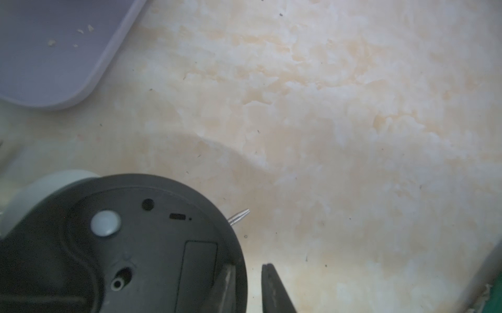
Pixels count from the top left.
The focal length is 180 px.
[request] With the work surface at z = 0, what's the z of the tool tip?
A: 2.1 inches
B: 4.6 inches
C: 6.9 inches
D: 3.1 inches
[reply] A
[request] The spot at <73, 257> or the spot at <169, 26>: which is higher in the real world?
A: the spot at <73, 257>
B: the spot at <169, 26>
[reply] A
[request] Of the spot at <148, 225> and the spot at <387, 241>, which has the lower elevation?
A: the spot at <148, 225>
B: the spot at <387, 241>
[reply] B
